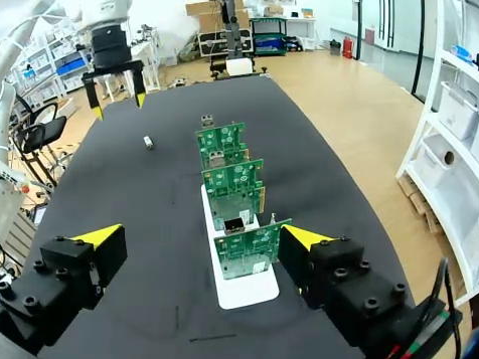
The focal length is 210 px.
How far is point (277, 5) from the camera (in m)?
3.361
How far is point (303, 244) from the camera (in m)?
0.079
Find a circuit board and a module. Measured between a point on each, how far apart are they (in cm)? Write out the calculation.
Circuit board: at (217, 138), depth ≈ 27.7 cm
Module: at (235, 190), depth ≈ 23.8 cm
Offset in the image plane ≈ 6.5 cm
Depth offset = 27.7 - 23.8 = 3.9 cm
Distance = √(offset in the image plane² + depth offset²) = √(6.5² + 3.9²) = 7.6 cm
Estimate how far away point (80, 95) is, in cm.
358.3
